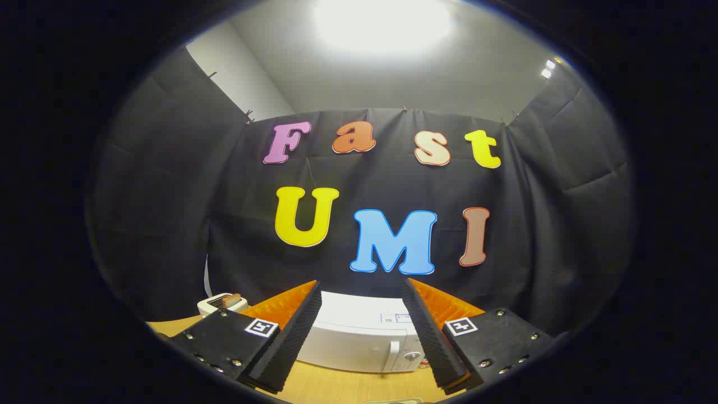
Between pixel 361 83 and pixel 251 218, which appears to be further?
pixel 361 83

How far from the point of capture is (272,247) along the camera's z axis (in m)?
0.75

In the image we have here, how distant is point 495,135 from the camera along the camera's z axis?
79.4 cm

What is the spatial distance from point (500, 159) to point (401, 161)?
561 millimetres

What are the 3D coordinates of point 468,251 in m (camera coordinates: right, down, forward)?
(0.440, 0.202, 0.670)

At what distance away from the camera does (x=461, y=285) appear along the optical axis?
0.64 meters

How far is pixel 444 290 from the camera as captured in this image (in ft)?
2.12

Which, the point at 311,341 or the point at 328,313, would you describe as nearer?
the point at 311,341

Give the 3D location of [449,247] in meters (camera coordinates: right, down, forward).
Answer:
(0.347, 0.177, 0.681)

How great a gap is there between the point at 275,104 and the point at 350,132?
153.6 centimetres

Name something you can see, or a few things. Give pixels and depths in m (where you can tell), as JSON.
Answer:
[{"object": "wooden tabletop", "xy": [348, 384]}, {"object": "white toaster", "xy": [222, 303]}, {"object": "white microwave", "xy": [359, 336], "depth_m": 0.325}]

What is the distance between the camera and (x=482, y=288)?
2.064 feet

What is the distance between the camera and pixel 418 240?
0.70m

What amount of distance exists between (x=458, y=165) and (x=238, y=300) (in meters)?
1.14

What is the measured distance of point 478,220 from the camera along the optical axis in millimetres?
692

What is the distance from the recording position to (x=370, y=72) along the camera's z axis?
4.603ft

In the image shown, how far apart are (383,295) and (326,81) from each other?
229.8cm

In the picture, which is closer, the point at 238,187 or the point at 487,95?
the point at 238,187
